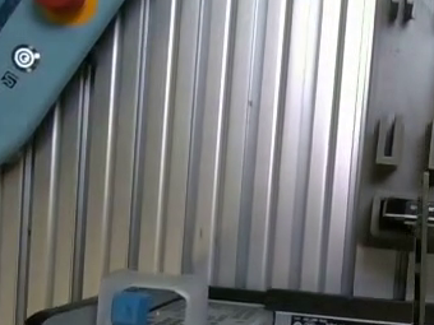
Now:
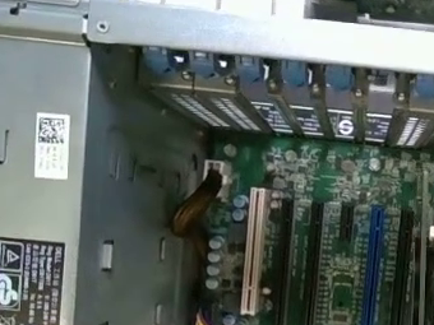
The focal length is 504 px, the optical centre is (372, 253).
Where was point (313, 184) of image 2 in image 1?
out of view
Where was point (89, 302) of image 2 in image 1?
out of view
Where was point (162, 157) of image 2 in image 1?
out of view
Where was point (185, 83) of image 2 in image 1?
out of view
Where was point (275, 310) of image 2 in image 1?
out of view
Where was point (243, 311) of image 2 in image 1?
out of view
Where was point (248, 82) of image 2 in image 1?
out of view
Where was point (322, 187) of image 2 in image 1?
out of view
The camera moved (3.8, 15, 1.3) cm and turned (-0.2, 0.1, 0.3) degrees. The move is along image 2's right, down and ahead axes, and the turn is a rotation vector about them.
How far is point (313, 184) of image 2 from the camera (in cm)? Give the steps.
Same point in image 1: out of view, so can't triangulate
Depth ≈ 35.0 cm
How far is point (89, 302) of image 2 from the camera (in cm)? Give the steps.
Same point in image 1: out of view, so can't triangulate
Depth ≈ 21.8 cm
